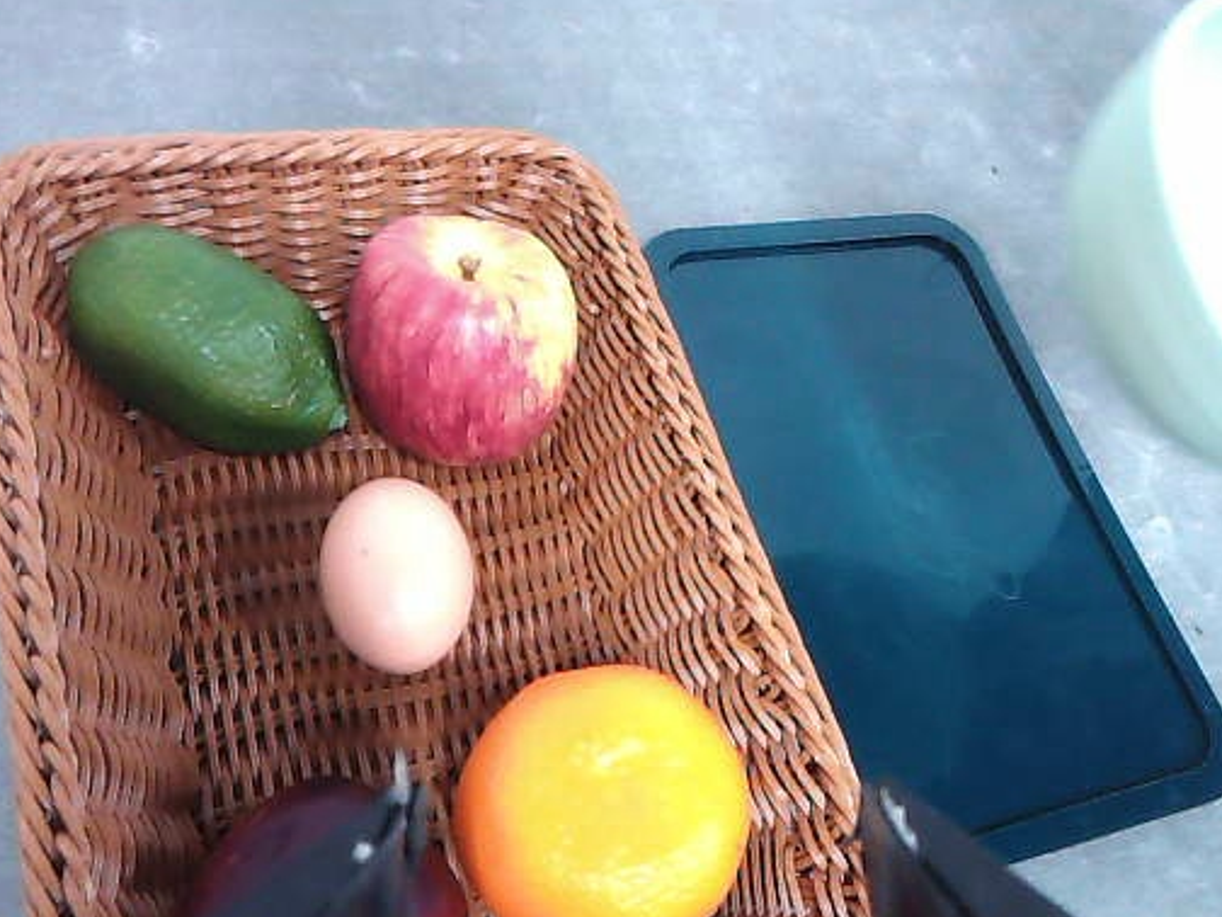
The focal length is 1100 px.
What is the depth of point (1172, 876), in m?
0.39
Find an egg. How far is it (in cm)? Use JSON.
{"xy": [396, 564], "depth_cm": 30.5}
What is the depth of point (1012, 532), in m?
0.43
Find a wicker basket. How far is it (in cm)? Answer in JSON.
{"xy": [180, 680], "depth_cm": 31.7}
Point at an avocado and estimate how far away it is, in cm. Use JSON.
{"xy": [187, 328], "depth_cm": 31.0}
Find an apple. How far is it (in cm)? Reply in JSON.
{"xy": [461, 311], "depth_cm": 31.4}
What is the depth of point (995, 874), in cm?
10.2
